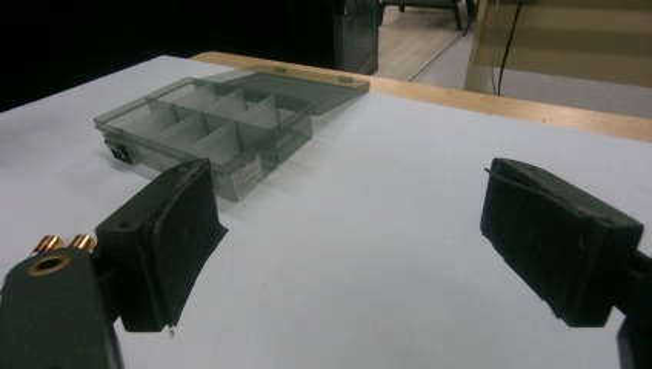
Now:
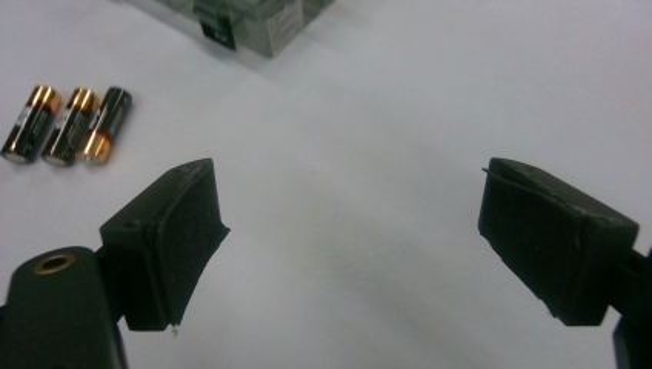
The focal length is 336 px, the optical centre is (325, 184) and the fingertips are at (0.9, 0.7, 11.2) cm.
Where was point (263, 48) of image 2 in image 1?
[230, 195]
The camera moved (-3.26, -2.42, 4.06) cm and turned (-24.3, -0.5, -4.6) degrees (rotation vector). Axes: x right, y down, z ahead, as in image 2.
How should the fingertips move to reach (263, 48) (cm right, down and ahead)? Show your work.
Match in image 1: (230, 195)
Lens distortion: small
Without the rotation = (230, 195) rotated by (24.3, 0.5, 4.6) degrees = (231, 37)
Disparity in x = 231 - 263 = -32 px
Pixels from centre = 231 - 325 = -94 px
Depth = (focal length * move right - pixels from centre * move ahead) / disparity = (336 * (-3.26) - (-94) * 4.06) / (-32) = (-1095.36 - (-381.64)) / (-32) = -713.72 / (-32) = 22.3 cm
Right of the camera = (x - centre x) * depth / focal length = (263 - 325) * 22.3 / 336 = -4.1 cm
Down from the camera = (y - centre y) * depth / focal length = (48 - 184) * 22.3 / 336 = -9.0 cm
From the fingertips = (right, down, depth) - fingertips = (-4.1, -9.0, 22.3) - (0.9, 0.7, 11.2) = (-5.0, -9.7, 11.1) cm
Between the fingers? no
